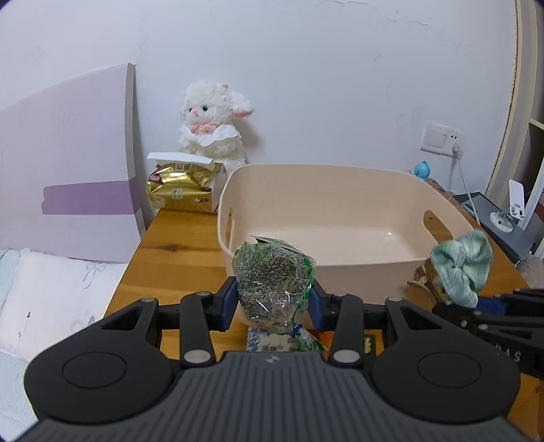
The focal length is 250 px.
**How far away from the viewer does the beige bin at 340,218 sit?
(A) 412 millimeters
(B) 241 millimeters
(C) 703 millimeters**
A

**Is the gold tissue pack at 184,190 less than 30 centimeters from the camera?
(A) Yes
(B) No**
B

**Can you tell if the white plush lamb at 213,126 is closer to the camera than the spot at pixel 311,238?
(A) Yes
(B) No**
B

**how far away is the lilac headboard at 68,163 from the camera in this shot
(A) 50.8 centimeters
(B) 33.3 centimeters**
A

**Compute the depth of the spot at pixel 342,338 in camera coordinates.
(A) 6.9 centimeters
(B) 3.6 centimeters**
A

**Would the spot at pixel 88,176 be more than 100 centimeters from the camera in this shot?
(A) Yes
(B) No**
B

